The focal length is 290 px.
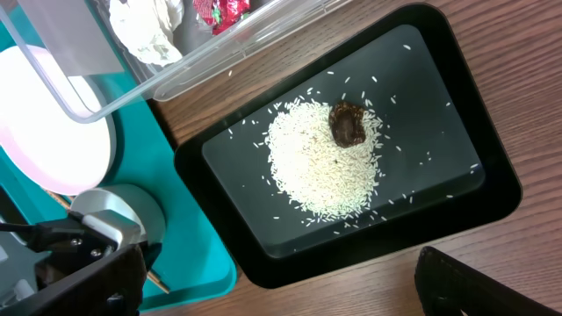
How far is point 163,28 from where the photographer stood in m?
0.255

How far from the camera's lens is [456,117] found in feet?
0.814

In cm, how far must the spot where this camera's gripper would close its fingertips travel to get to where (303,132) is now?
20.0

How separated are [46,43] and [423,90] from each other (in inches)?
12.47

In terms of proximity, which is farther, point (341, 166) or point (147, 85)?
point (341, 166)

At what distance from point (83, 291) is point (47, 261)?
0.822ft

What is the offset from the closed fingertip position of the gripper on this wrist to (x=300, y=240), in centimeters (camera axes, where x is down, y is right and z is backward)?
(6.3, 2.6, -23.7)

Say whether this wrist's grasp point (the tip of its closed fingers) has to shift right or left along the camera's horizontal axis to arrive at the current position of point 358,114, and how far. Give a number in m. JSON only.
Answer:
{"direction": "right", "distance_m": 0.073}

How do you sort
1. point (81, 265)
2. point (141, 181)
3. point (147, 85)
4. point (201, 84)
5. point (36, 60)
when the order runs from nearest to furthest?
point (147, 85) < point (36, 60) < point (81, 265) < point (201, 84) < point (141, 181)

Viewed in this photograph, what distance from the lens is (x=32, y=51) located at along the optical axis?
219mm

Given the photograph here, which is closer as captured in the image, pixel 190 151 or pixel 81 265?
pixel 81 265

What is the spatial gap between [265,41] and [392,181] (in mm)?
182

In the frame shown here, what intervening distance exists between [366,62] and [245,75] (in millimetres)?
117

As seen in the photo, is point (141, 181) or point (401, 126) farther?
point (141, 181)

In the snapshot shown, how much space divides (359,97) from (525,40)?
0.131 meters

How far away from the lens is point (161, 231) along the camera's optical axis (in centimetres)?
35.5

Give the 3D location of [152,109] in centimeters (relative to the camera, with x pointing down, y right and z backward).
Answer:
(-5.5, -14.6, -32.8)

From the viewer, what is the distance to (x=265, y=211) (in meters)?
0.330

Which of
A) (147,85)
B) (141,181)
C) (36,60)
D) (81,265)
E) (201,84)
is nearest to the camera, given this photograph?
(147,85)

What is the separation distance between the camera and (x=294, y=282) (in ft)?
1.004

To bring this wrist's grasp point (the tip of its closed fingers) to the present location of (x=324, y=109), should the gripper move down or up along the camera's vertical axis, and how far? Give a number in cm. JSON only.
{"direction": "up", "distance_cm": 8.1}

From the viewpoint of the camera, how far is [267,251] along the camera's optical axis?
0.347 meters

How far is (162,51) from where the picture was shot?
268mm

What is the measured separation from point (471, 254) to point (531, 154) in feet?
0.366

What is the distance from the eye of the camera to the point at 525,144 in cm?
24.4

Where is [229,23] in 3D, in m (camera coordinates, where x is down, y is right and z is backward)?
(-0.111, -0.040, -0.235)

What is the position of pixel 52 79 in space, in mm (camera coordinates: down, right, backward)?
(-61, -179, -223)
